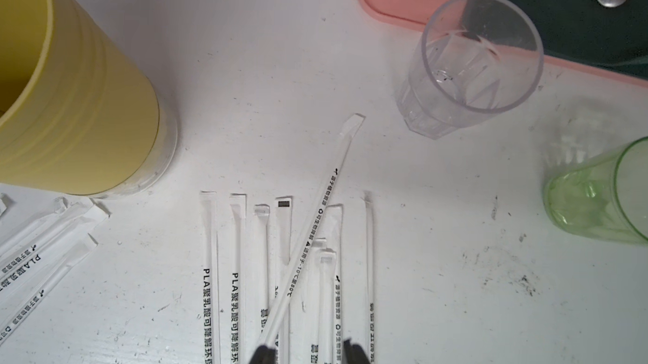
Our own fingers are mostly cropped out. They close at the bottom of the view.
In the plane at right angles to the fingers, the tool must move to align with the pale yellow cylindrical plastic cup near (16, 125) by 131 mm to the left and 46 mm up.
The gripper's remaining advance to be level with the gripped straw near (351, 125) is 225 mm.
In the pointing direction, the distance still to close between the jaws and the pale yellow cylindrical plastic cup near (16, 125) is 72 mm.
